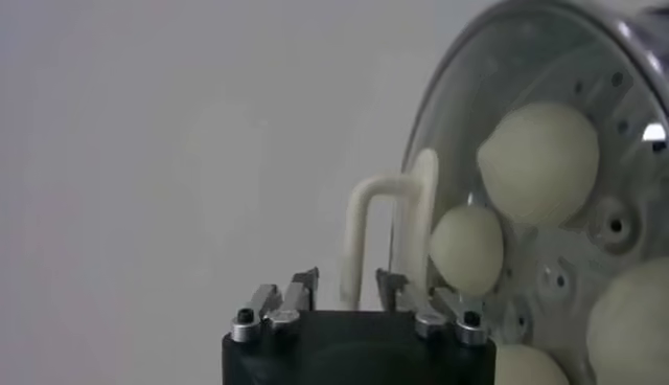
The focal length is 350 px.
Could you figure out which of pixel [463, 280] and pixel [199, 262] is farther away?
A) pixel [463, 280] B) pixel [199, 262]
B) pixel [199, 262]
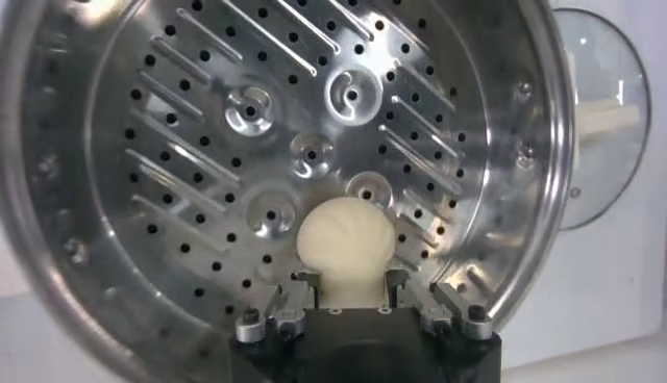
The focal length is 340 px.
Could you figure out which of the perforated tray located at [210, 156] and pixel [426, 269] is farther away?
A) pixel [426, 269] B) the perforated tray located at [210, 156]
A) pixel [426, 269]
